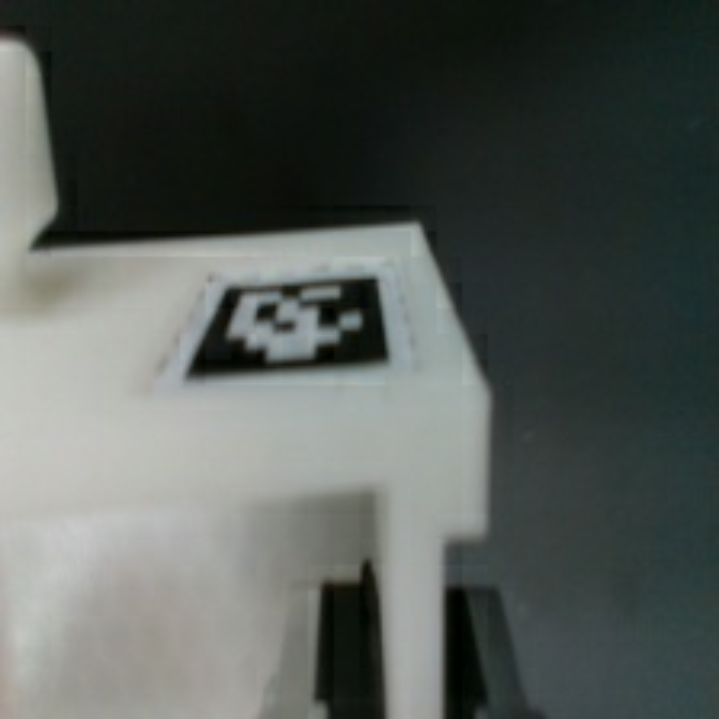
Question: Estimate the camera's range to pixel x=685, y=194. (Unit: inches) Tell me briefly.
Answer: About 4.9 inches.

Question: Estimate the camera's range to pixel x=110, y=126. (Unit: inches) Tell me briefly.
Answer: About 4.1 inches.

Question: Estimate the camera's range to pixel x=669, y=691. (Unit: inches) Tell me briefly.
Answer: About 5.9 inches.

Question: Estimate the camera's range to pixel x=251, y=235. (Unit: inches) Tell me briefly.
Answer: About 4.3 inches.

